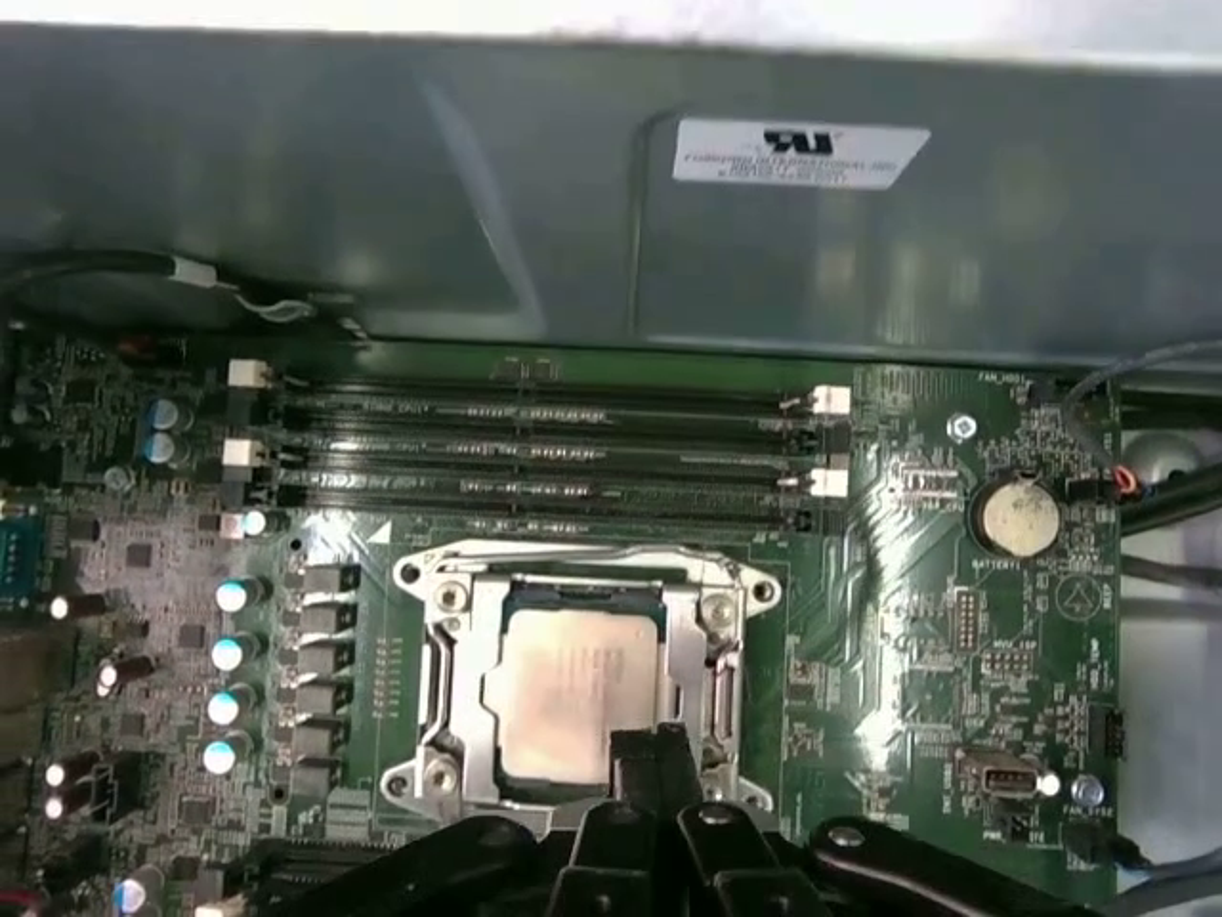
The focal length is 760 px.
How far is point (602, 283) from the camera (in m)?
0.155
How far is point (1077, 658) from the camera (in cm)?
20.0
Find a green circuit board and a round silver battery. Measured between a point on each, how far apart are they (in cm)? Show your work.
Green circuit board: pixel (936, 633), depth ≈ 20.1 cm
Round silver battery: pixel (1012, 512), depth ≈ 19.7 cm
Difference across the image ≈ 3.7 cm
Depth difference = 20.1 − 19.7 = 0.4 cm
Total distance = √(difference across the image² + depth difference²) = √(3.7² + 0.4²) = 3.7 cm
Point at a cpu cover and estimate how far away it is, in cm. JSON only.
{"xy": [453, 652], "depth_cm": 19.7}
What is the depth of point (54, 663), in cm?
19.5
